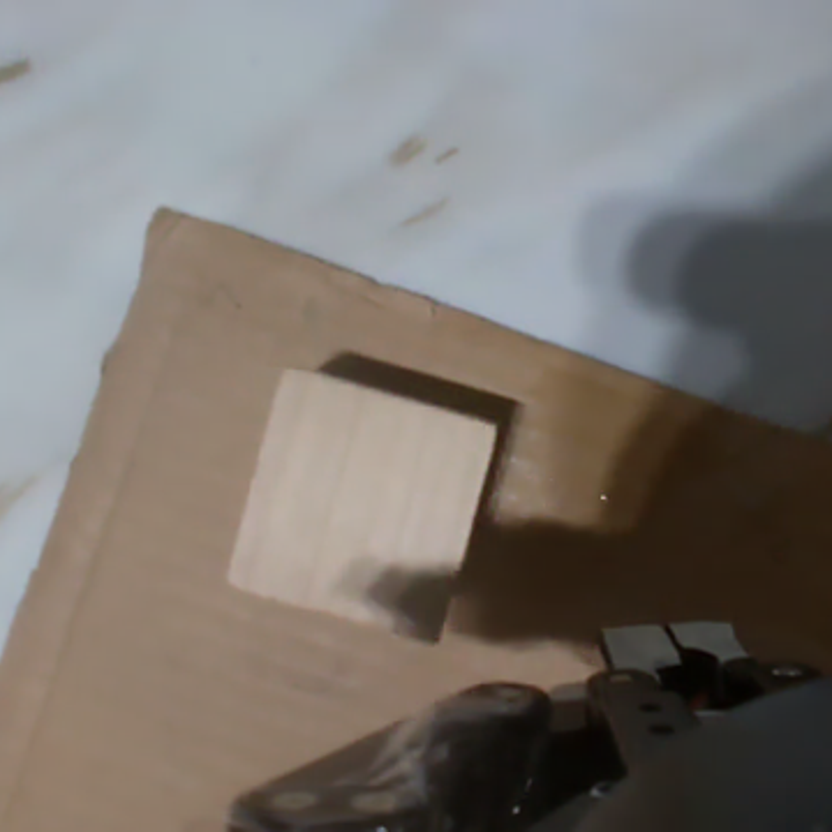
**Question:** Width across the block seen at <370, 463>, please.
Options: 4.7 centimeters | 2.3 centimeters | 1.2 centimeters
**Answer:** 4.7 centimeters

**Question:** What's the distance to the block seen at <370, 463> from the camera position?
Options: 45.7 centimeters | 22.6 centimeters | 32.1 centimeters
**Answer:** 22.6 centimeters

